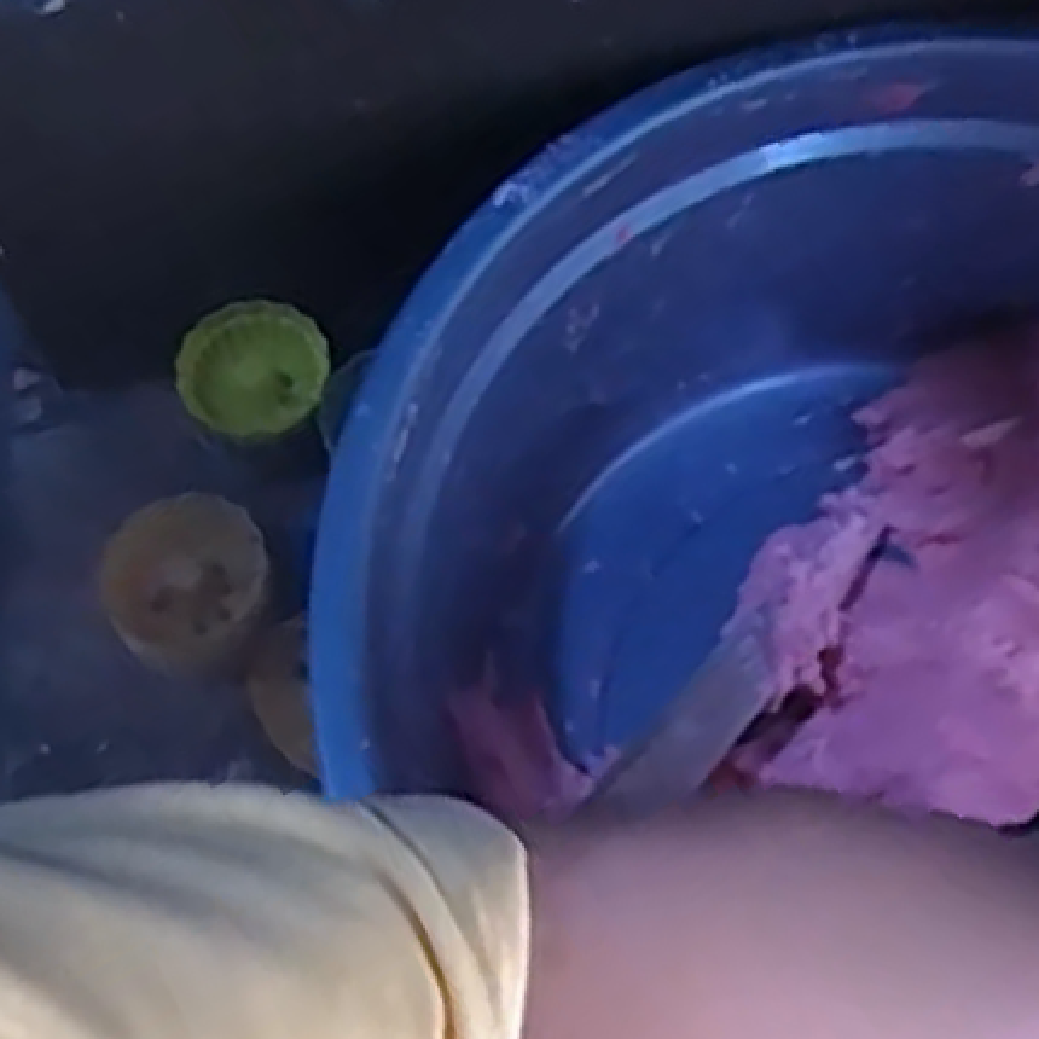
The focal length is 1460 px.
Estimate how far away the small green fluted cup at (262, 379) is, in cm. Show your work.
Opposite edges: (174, 370), (330, 370)
Actual size ≈ 6.5 cm
Size in pixels = 330 − 174 = 156 px
Distance = focal length × actual size ÷ size in pixels = 1460 × 6.5 ÷ 156 = 60.8 cm
